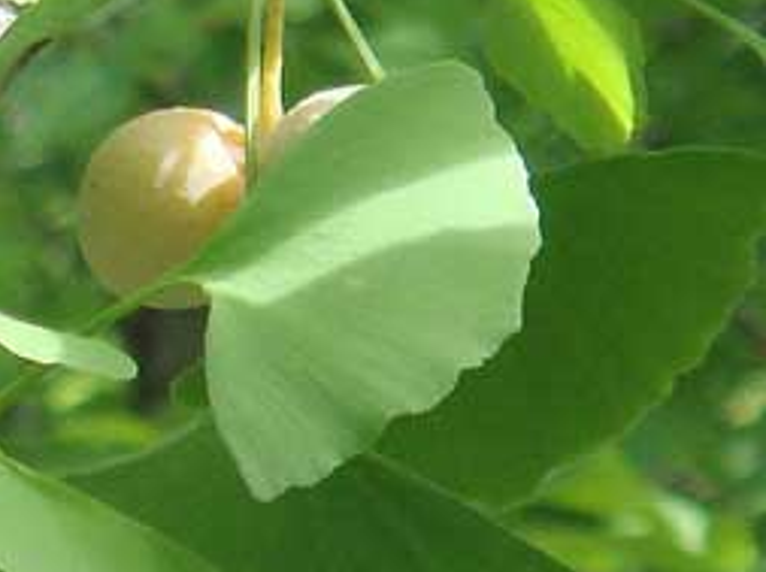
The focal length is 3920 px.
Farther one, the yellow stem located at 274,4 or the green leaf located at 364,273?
the yellow stem
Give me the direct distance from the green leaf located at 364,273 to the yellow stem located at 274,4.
9 centimetres
